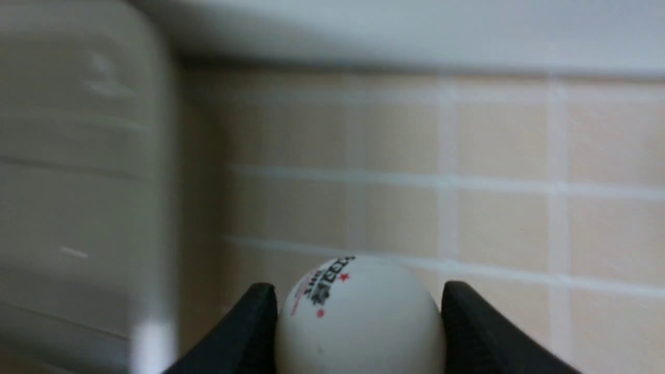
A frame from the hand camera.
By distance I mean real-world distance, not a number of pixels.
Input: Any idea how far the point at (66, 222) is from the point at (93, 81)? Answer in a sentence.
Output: My estimate is 0.106 m.
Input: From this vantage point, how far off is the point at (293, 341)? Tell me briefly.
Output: Maybe 0.095 m.
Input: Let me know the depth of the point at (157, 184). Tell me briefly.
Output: Approximately 0.192 m.
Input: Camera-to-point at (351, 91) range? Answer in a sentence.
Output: I'd say 0.249 m.
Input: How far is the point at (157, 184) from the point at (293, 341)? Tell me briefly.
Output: Close to 0.121 m.
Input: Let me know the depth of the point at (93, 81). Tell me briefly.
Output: 0.278 m, roughly.
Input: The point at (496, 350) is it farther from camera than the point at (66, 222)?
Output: no
